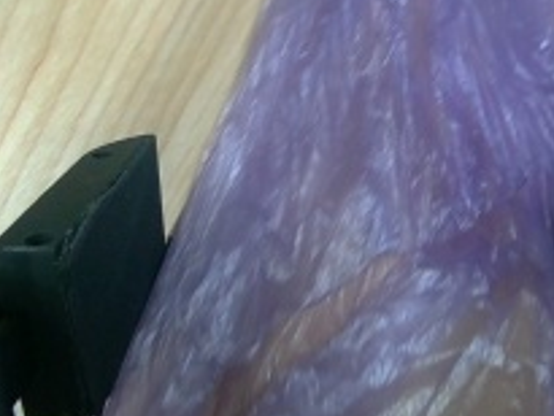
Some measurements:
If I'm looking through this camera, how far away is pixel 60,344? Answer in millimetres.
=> Close to 71mm.
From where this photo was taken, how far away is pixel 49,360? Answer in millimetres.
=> 72mm or so.
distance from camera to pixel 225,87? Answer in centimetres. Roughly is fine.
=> It's about 11cm away.
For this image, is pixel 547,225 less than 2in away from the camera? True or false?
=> false
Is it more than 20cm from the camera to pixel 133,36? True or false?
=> false
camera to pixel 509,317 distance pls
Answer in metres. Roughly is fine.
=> It's about 0.08m away.
